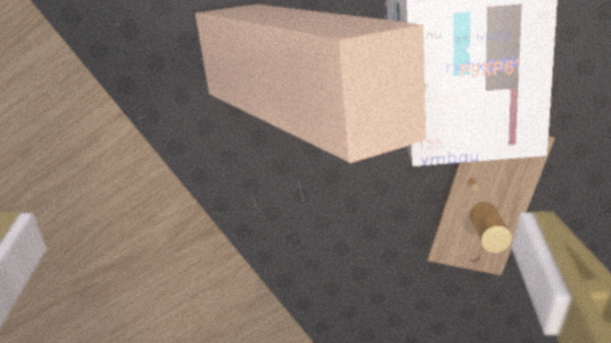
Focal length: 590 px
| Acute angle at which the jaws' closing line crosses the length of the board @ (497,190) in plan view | 78° |
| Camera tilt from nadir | 22° |
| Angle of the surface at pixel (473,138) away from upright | 90° |
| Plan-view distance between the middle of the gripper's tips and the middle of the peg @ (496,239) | 0.218 m |
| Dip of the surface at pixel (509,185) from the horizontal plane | 0° |
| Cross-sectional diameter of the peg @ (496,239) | 0.024 m |
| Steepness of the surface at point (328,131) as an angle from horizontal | 59° |
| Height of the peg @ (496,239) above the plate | 0.046 m |
